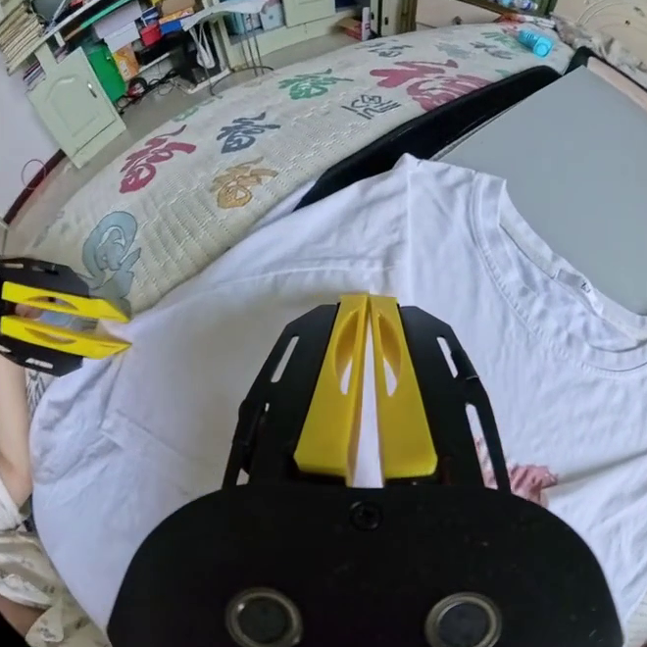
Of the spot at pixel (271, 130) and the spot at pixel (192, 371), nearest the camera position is the spot at pixel (192, 371).
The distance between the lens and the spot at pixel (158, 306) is 0.26 m.
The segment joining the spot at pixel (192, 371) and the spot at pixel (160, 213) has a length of 0.22 m.
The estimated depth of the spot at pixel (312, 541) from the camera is 0.04 m.
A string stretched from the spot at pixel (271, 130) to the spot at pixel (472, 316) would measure 0.38 m.
